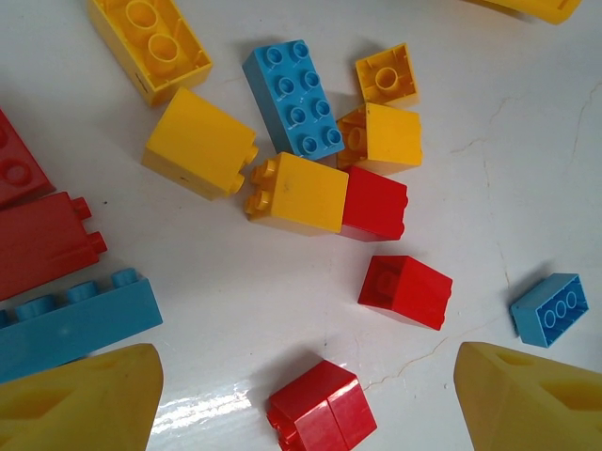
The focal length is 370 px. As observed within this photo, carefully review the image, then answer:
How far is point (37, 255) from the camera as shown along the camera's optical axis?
5.56 inches

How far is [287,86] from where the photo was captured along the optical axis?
0.629 ft

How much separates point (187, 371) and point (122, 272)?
63 millimetres

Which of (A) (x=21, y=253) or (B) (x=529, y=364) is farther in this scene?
(A) (x=21, y=253)

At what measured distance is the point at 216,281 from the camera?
7.37 inches

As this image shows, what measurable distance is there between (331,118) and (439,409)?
203 mm

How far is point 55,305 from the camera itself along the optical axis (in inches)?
5.57

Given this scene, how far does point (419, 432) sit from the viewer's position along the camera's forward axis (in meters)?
0.238

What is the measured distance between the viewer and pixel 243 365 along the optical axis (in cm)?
19.0

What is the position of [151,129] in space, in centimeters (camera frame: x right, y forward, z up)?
(-7.3, 17.9, 4.7)

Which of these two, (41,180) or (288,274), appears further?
(288,274)

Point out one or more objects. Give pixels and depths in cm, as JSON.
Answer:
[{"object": "red brick", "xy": [320, 412], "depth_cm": 17.3}]

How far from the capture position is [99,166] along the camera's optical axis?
16.7 centimetres

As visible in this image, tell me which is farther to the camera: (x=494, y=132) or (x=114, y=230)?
(x=494, y=132)

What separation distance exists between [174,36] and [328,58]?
0.321ft

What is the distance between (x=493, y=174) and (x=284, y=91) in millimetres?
190

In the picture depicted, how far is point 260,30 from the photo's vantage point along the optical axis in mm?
209

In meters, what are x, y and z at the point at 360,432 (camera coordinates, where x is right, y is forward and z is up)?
(0.029, 0.181, -0.103)
